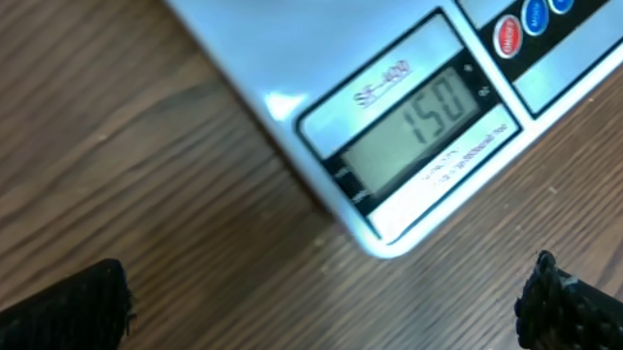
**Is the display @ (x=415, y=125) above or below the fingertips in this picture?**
The display @ (x=415, y=125) appears above the fingertips in the picture.

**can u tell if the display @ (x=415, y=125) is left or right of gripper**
Right, I think.

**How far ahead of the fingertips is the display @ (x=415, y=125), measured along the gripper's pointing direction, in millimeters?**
64 millimeters ahead.

